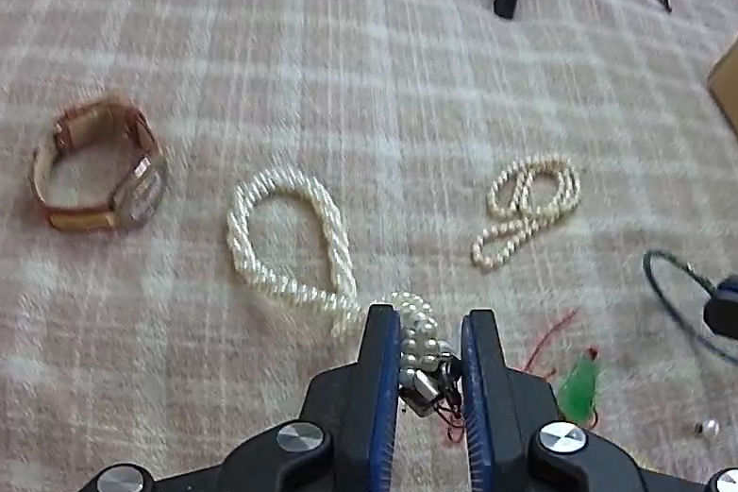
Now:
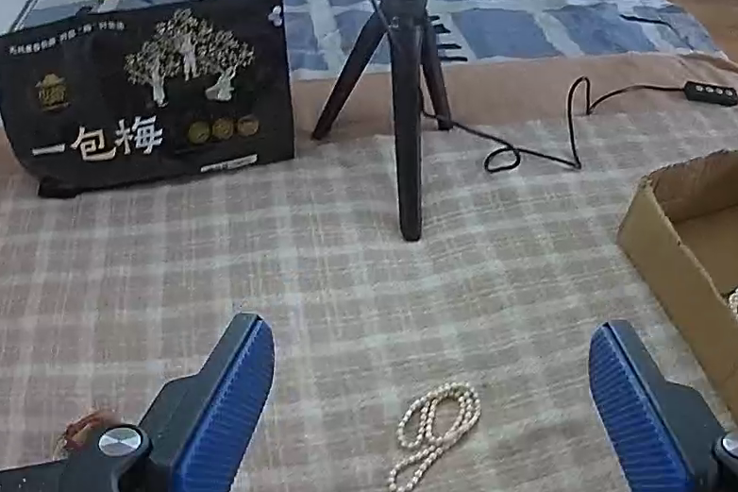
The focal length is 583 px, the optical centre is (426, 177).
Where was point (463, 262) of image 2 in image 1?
[563, 47]
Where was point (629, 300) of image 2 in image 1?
[719, 139]
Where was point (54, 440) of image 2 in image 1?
[39, 130]
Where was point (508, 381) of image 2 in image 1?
[608, 173]
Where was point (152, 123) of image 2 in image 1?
out of view
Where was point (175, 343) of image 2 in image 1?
[225, 46]
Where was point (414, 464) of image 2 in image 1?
[506, 235]
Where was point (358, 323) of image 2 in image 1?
[448, 73]
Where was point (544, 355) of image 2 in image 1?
[642, 159]
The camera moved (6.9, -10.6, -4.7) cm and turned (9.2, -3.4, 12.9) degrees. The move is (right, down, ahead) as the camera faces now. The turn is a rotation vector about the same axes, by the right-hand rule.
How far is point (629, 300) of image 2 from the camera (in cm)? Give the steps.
Match in image 1: (719, 139)
Lens distortion: too large to triangulate
Depth by eye ≈ 40.1 cm
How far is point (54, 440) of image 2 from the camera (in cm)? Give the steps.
Match in image 1: (39, 130)
Lens distortion: too large to triangulate
Depth by eye ≈ 27.5 cm
